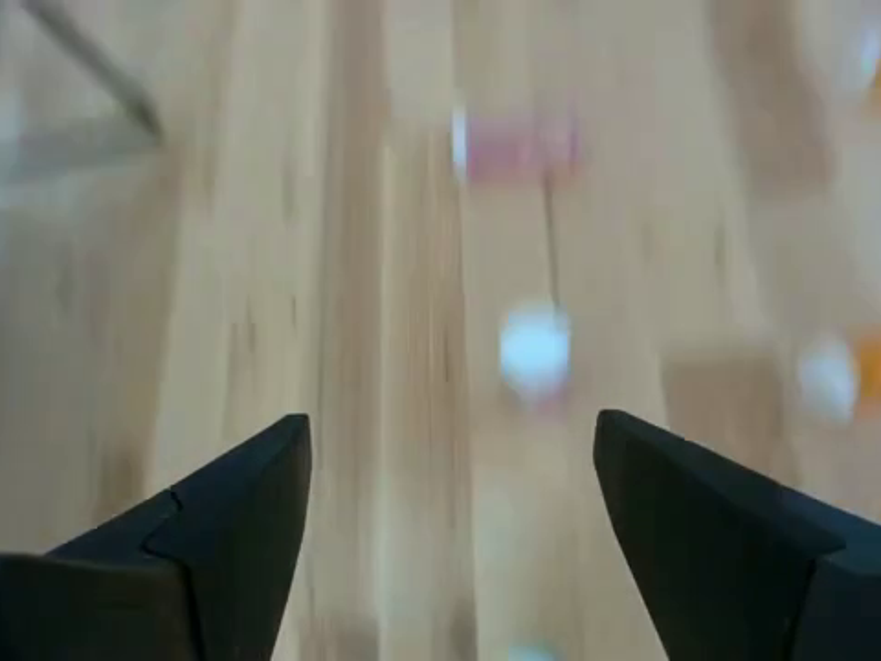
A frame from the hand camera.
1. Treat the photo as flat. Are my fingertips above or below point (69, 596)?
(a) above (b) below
a
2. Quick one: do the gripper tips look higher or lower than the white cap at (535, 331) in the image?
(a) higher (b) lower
b
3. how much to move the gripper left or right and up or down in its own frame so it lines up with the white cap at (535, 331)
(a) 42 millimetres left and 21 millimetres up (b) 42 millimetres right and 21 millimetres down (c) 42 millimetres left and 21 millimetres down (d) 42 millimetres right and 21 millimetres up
b
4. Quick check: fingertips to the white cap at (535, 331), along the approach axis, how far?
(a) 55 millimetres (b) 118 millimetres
b
